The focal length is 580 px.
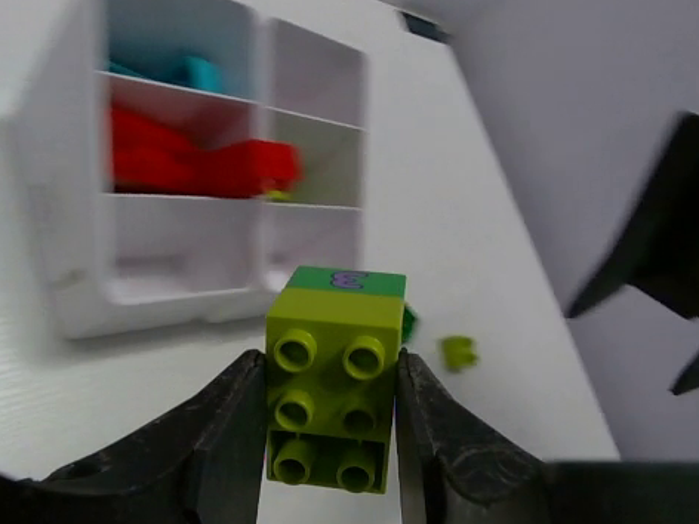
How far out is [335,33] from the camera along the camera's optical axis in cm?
65.7

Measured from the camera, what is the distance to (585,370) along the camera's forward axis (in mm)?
868

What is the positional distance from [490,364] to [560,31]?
1.653ft

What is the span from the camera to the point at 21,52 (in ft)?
1.223

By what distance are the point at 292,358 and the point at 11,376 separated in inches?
9.12

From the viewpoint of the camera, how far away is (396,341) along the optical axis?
0.436 feet

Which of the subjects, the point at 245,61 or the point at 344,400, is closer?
the point at 344,400

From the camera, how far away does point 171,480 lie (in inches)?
2.71

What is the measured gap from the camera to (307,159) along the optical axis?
0.425m

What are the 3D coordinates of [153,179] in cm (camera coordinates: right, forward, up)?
(-9.8, 29.4, 4.1)

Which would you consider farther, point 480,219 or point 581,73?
point 581,73

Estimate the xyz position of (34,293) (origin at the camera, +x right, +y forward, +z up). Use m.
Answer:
(-0.175, 0.322, -0.018)

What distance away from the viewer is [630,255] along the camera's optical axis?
0.300 metres

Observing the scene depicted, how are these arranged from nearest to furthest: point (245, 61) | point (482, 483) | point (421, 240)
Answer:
point (482, 483), point (245, 61), point (421, 240)

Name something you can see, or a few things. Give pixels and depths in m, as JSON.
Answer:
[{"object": "lime brick", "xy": [330, 391], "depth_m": 0.137}, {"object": "tray", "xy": [55, 256], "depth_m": 0.313}]

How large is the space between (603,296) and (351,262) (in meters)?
0.177

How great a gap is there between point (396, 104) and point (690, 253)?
44.4 cm

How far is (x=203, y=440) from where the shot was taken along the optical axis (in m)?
0.086
